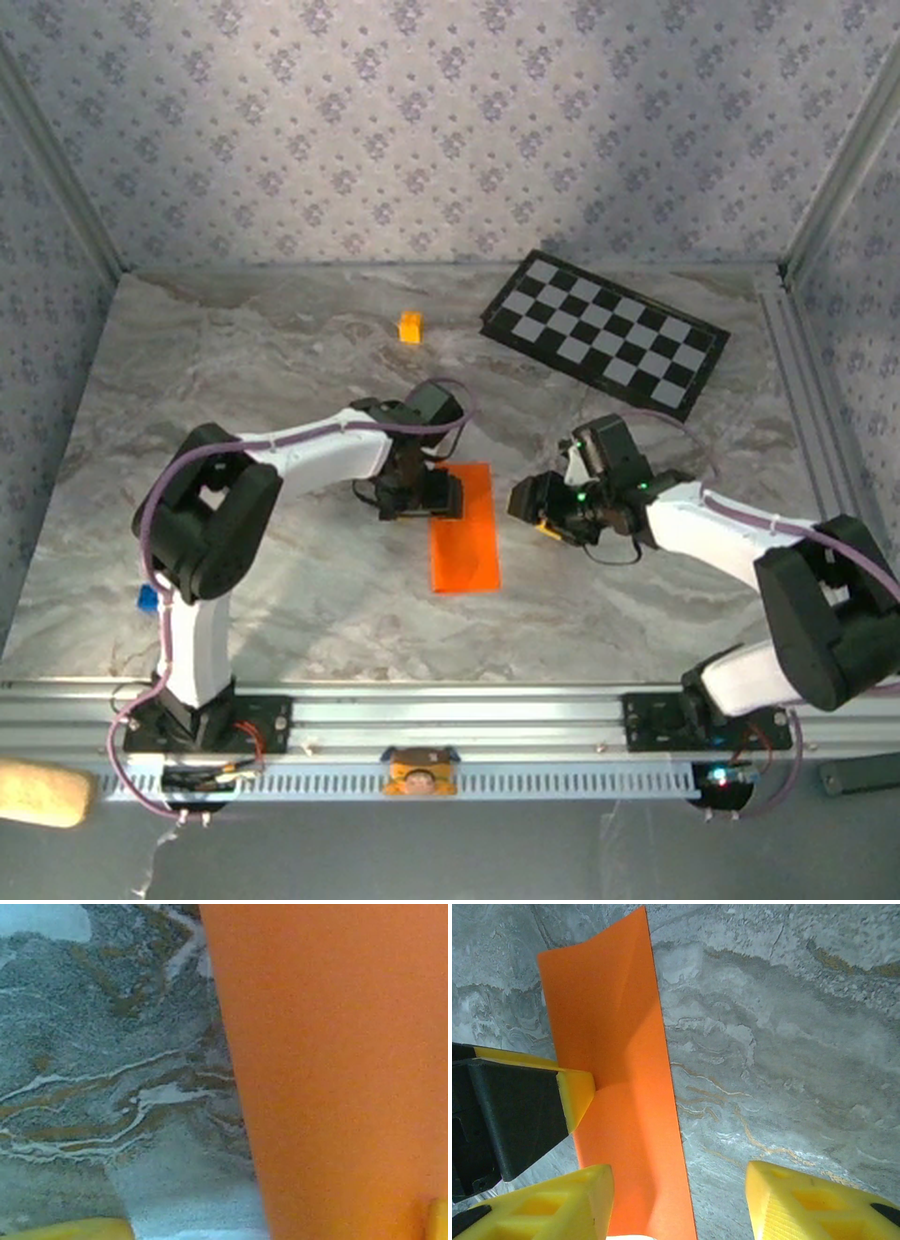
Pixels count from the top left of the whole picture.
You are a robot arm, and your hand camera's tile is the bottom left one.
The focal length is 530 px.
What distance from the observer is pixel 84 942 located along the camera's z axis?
0.07 meters

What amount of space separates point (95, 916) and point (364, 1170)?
0.197 feet

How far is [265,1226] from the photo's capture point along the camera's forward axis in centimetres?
9.7

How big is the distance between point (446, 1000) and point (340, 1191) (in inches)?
1.46

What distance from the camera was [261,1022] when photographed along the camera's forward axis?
78 mm

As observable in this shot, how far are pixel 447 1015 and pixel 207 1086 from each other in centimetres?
4.0

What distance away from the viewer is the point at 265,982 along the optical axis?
7.5cm

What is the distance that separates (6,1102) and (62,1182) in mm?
16

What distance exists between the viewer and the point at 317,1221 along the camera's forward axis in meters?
0.10

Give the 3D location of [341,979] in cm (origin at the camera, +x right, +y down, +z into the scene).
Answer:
(1.7, -1.4, 7.6)

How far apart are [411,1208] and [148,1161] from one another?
0.05 meters

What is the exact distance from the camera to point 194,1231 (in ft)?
0.31

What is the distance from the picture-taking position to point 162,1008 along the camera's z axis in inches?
3.00

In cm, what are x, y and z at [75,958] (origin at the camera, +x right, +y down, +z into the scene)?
(-2.0, -1.5, 7.2)

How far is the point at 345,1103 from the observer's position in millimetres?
85

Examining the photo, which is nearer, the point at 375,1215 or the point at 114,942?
the point at 114,942

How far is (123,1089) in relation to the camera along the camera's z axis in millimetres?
81

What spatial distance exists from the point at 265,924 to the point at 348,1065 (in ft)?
0.09

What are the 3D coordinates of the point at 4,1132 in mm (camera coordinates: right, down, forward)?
(-33, 9, 82)
